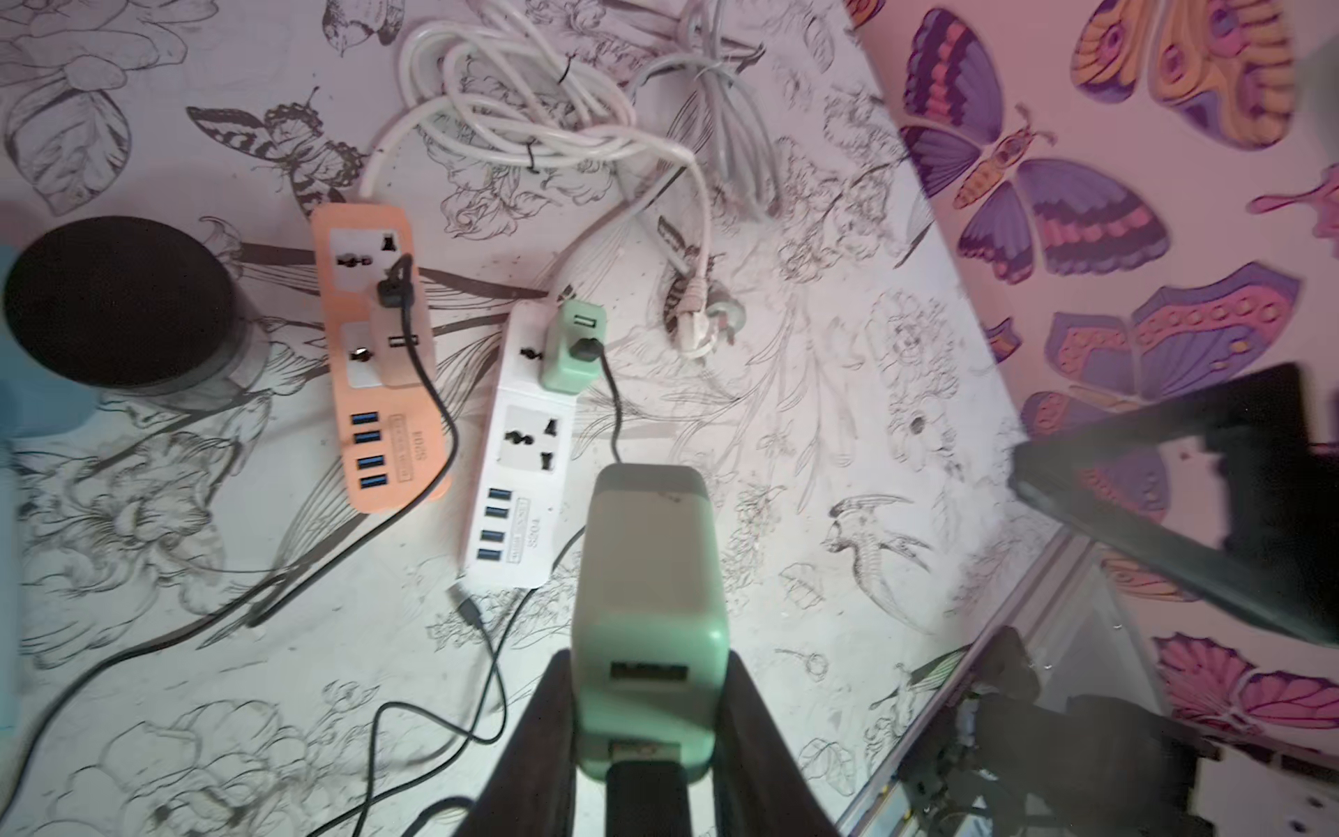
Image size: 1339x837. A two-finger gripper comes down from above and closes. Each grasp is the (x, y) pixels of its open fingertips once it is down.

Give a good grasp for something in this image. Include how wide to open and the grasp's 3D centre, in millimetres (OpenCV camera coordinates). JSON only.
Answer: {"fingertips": [[316, 360], [463, 276]], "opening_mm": 76, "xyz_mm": [-121, -43, 226]}

